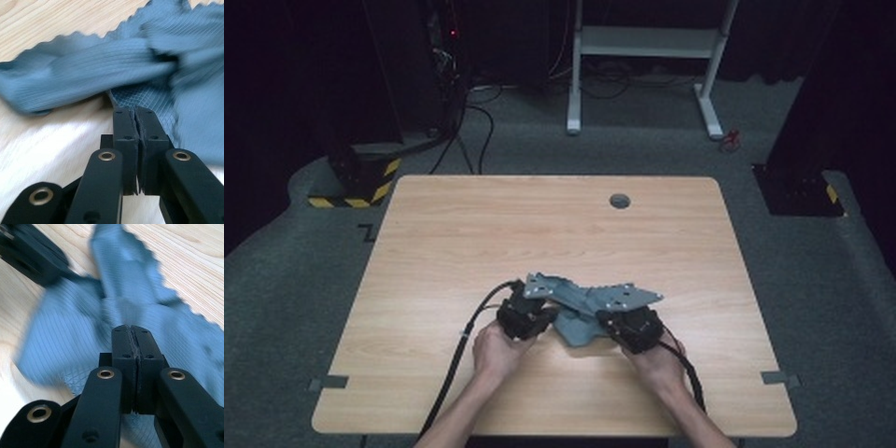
Please report the distance between the lens and the point at (138, 328). Use centimetres. No need to be exact.
11 centimeters
Can you tell if the point at (175, 275) is closer to the camera than the cloth at pixel (135, 284)? Yes or no?
no
What is the depth value of the point at (6, 405), in centimetres? No need to be exact.
13 centimeters
Tell me the distance between the camera and the point at (196, 240). Use centimetres. No need to be exact.
23 centimeters
Looking at this photo, what's the depth of the point at (2, 411), in centimetres? No need to be exact.
13 centimeters
Can you tell if the point at (154, 286) is closer to the camera than the point at (134, 404)? Yes or no?
no
